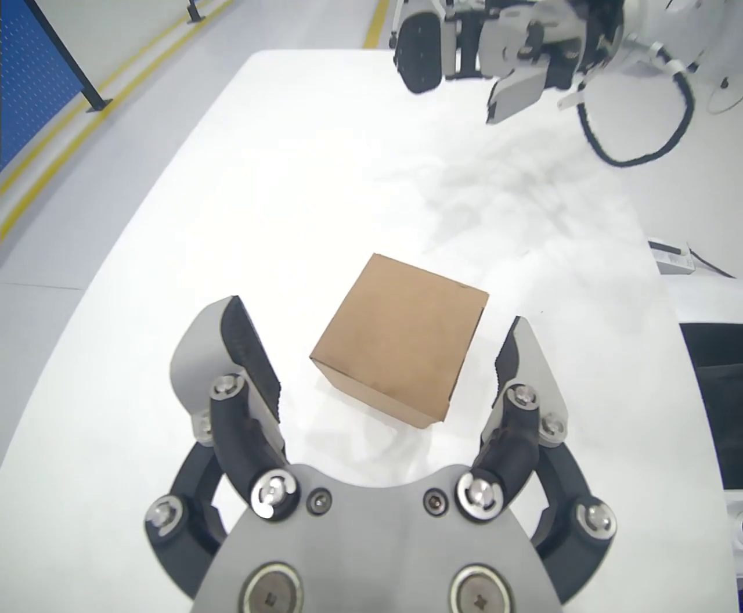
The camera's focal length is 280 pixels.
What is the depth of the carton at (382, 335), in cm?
15.9
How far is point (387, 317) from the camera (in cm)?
16.5
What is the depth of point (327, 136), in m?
0.375
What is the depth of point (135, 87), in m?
1.664
